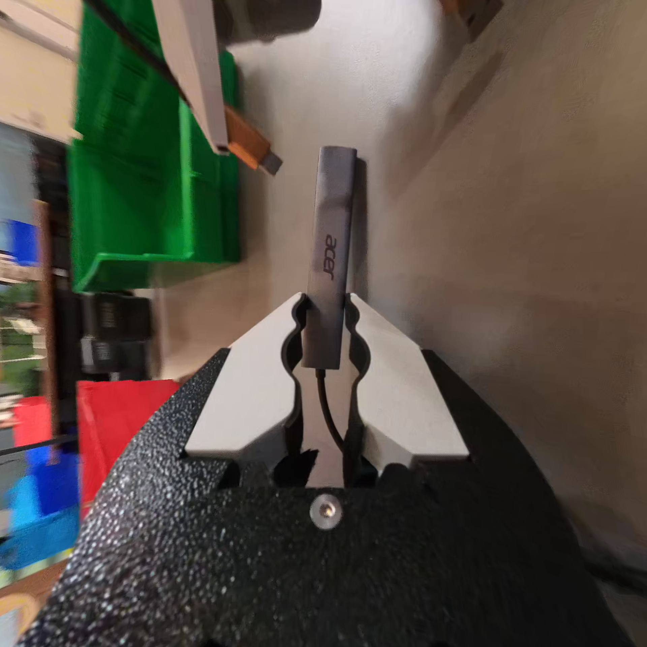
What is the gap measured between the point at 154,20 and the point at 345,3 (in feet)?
0.57

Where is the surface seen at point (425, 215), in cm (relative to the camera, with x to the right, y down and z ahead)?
(4.8, -5.1, 12.7)

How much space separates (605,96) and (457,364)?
10.0cm

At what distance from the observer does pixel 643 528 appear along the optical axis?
80mm

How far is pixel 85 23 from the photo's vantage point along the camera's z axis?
0.23m

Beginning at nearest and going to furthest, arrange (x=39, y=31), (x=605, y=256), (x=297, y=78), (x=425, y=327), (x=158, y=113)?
(x=605, y=256)
(x=425, y=327)
(x=297, y=78)
(x=158, y=113)
(x=39, y=31)

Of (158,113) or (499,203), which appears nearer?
(499,203)

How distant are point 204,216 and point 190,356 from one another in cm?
20.5

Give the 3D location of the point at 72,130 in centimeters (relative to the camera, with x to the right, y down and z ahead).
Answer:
(-272.9, -209.5, 295.3)

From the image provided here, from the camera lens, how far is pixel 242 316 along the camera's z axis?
9.89 inches

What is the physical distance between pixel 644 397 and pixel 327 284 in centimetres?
12.0

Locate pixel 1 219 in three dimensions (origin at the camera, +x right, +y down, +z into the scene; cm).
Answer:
(-310.2, -100.4, 261.3)

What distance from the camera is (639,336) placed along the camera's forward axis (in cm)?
8.1

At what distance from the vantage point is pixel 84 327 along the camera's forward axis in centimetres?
141.2

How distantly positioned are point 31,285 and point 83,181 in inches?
73.44

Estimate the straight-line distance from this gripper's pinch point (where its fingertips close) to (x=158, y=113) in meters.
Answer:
0.34

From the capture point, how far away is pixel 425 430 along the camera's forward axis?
68mm

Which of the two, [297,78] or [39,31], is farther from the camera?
[39,31]

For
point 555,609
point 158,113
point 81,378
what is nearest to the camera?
point 555,609

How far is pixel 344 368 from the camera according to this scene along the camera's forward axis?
164mm

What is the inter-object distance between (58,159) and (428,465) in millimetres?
4422

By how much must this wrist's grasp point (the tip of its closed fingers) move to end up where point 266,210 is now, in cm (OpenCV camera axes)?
(-4.7, -7.7, 6.9)

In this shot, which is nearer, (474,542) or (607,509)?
(474,542)

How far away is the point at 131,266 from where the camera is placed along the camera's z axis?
0.687 feet

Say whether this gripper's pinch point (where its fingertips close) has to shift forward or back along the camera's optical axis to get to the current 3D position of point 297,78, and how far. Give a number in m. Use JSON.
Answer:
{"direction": "forward", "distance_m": 0.038}

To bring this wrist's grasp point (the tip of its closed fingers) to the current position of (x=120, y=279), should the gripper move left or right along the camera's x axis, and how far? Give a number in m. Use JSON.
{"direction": "left", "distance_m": 0.211}

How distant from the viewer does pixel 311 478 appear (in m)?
0.19
